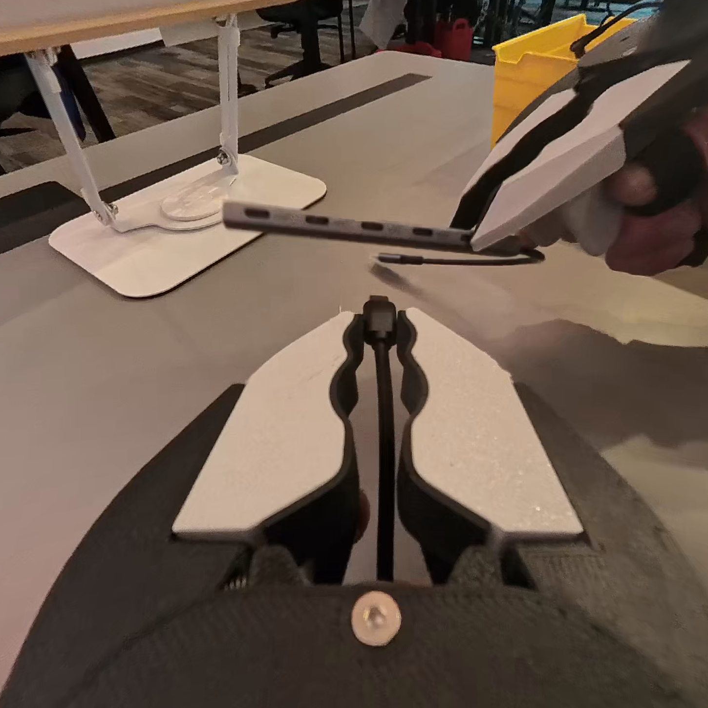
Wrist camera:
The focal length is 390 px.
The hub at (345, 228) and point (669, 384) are 21.8 centimeters apart.
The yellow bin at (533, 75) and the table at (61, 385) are 46.6 centimeters apart.
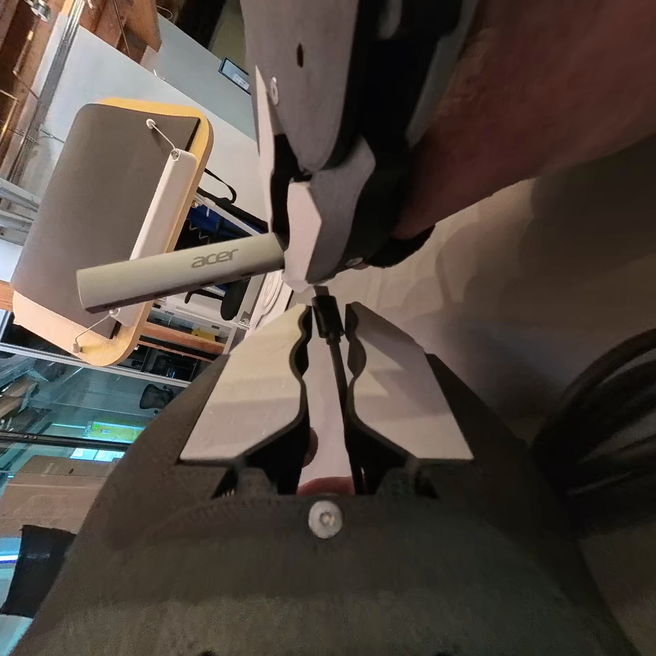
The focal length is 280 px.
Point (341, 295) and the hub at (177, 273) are 14.2 centimeters apart.
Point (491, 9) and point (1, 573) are 736.8 centimeters apart.
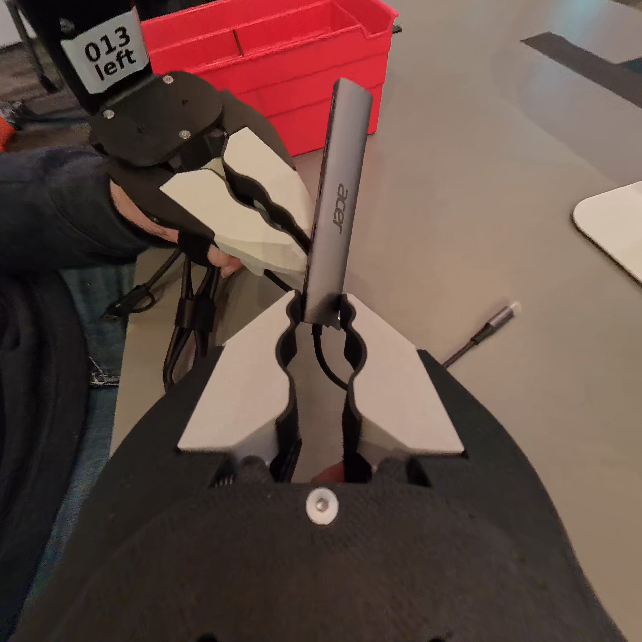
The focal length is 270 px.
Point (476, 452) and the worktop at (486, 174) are 31.7 centimeters apart.
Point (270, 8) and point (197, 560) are 55.3 centimeters apart.
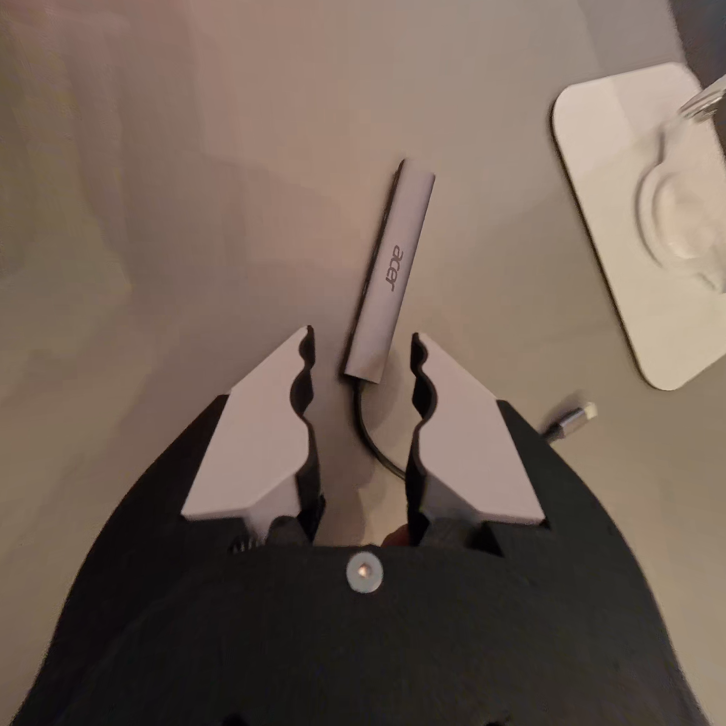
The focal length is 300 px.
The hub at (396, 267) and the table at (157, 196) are 11.6 centimeters apart.
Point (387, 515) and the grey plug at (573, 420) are 13.1 centimeters apart.
